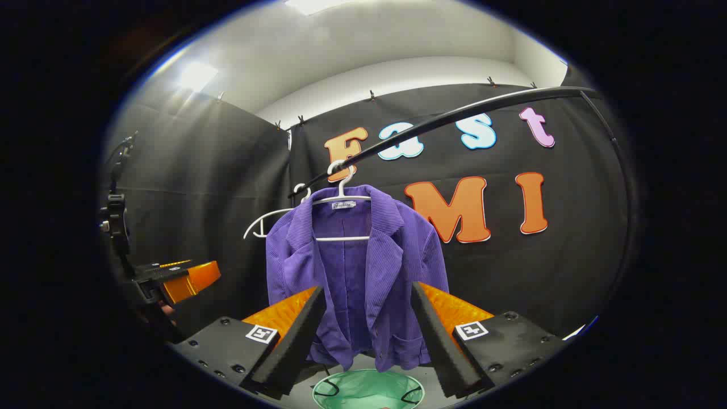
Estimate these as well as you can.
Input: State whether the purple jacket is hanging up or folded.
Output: The purple jacket is hanging up.
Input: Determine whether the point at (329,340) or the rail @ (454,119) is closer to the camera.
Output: rail @ (454,119)
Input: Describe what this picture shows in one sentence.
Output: A fisheye view past two gripper jaws shows a purple jacket hanging from a black rail in front of black cloth decorated with colorful letters.
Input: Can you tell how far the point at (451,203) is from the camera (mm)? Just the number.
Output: 774
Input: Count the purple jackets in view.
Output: One jacket
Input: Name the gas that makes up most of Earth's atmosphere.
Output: Nitrogen makes up most of Earth's atmosphere.
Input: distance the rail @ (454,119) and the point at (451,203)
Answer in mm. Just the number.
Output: 642
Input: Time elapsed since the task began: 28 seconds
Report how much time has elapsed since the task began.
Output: 28 seconds have elapsed since the task began.
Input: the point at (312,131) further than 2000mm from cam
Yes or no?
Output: No
